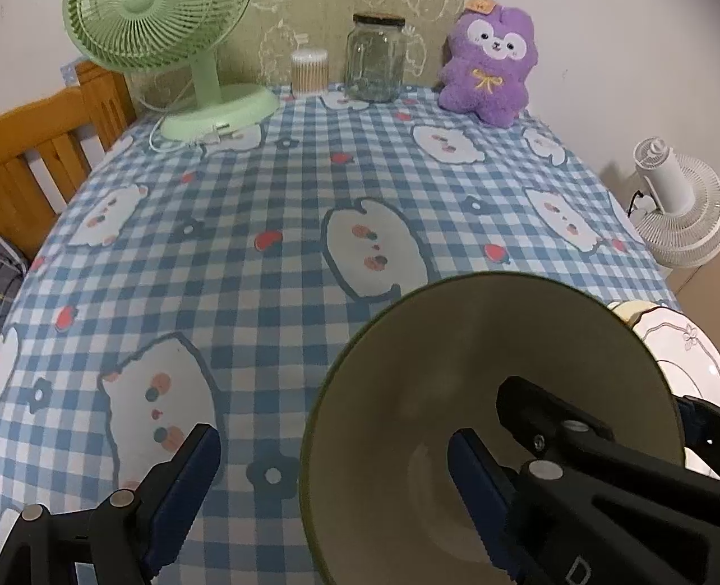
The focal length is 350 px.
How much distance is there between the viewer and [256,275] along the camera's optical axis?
0.236 metres

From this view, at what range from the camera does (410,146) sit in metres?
0.373

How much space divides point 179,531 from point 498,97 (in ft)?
1.819

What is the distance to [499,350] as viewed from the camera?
122 millimetres

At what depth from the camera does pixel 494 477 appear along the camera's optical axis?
7.4cm

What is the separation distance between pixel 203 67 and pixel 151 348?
1.233 feet

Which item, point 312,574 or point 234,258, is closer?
point 312,574

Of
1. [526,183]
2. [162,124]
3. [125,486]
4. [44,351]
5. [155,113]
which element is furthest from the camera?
[155,113]

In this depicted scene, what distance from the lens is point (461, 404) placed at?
5.04 inches

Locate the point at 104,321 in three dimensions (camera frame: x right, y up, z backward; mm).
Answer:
(-188, -16, -203)

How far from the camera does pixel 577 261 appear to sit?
0.280 m

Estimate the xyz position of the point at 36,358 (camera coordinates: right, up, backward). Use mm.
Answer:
(-251, -41, -176)

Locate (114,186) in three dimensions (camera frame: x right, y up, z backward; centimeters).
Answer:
(-27.5, 13.2, -30.9)

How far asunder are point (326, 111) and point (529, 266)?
1.079 feet

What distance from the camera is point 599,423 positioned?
0.229 feet

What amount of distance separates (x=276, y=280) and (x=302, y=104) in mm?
327

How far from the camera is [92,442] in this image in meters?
0.150

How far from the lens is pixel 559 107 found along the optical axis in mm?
536

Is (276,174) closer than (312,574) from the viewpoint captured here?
No

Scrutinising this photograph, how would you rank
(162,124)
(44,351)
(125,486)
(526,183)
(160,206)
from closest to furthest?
(125,486) < (44,351) < (160,206) < (526,183) < (162,124)

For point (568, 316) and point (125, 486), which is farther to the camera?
point (125, 486)

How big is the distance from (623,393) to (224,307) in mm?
226

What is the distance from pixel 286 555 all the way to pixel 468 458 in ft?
0.372
